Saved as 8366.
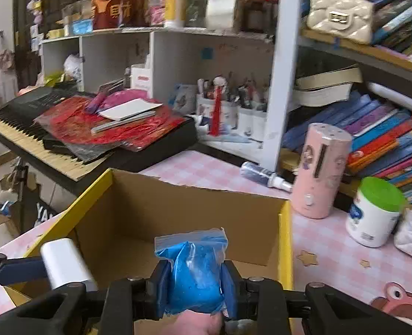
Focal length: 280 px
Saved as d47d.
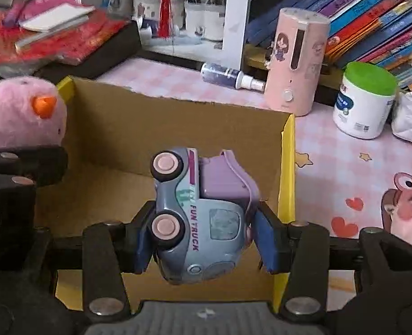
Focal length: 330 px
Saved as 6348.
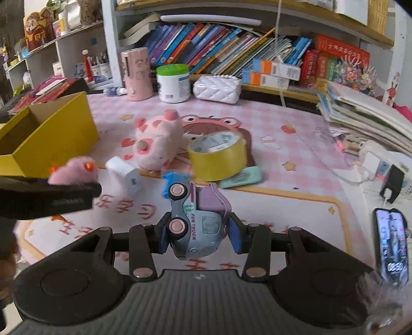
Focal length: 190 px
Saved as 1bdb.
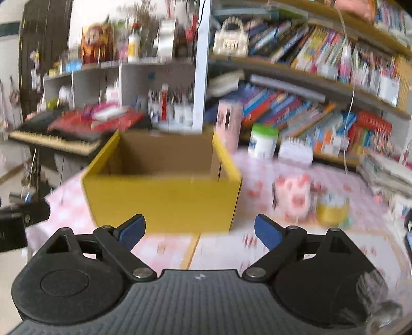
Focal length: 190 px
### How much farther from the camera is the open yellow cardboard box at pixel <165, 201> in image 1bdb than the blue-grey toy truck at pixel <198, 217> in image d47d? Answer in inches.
6.4 inches

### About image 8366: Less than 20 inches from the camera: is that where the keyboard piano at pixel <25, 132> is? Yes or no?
no

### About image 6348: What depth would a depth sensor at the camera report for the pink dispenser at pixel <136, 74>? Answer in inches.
19.9 inches

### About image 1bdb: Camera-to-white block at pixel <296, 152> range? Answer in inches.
23.7 inches

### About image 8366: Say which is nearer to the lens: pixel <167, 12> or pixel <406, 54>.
pixel <406, 54>

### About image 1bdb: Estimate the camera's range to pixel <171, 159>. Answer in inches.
19.1 inches

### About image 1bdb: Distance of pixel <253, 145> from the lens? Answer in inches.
24.5 inches

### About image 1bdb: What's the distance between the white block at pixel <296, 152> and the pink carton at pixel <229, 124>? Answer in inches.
10.0 inches

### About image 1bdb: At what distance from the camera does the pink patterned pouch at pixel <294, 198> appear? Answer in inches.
14.1 inches

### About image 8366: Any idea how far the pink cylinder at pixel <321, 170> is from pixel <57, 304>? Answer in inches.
18.1 inches

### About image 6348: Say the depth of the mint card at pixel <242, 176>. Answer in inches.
11.2 inches

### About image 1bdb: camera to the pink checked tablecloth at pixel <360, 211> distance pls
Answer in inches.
15.7 inches

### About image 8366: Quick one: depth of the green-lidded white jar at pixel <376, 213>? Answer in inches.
15.9 inches

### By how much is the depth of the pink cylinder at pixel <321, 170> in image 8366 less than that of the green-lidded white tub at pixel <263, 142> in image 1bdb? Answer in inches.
5.5 inches

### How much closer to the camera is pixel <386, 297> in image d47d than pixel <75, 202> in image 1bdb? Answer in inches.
12.3 inches

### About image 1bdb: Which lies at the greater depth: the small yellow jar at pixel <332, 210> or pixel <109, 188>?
the small yellow jar at pixel <332, 210>

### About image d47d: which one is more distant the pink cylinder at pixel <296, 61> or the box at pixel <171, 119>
the pink cylinder

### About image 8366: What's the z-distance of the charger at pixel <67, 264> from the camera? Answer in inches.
6.3 inches

